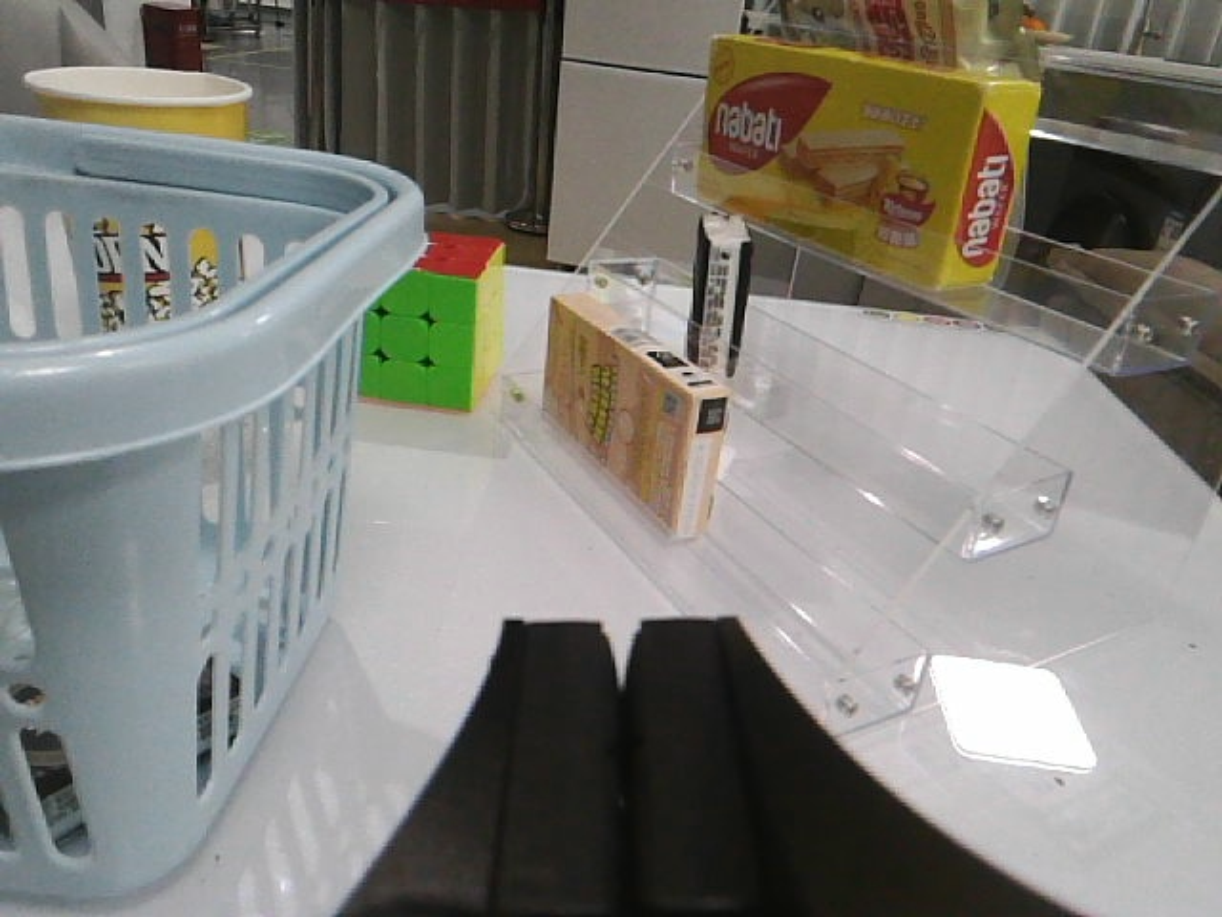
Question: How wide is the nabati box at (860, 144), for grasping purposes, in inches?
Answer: 3.6 in

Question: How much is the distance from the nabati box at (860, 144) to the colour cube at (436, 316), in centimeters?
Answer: 26.3 cm

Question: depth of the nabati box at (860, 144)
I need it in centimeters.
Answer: 45.4 cm

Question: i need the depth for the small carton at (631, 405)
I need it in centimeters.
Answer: 49.6 cm

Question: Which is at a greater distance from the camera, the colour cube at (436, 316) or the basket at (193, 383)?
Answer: the colour cube

